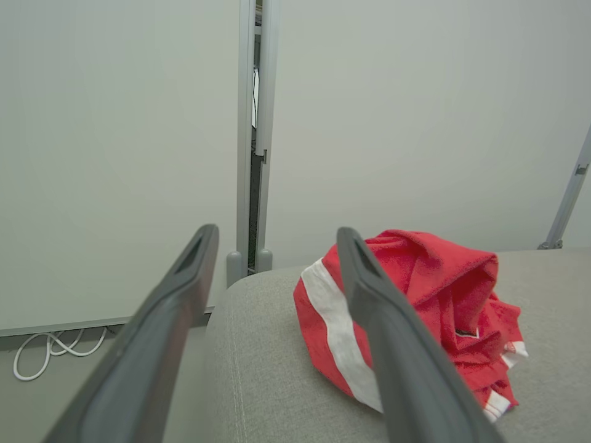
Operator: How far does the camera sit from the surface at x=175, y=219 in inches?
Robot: approx. 27.1 inches
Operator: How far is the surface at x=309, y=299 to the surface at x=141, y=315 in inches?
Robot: approx. 9.9 inches
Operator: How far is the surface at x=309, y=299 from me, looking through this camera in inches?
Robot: approx. 12.2 inches
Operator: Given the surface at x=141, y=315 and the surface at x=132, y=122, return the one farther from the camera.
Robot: the surface at x=132, y=122
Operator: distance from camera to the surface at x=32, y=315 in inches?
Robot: approx. 26.1 inches
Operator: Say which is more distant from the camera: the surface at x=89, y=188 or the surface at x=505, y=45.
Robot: the surface at x=505, y=45
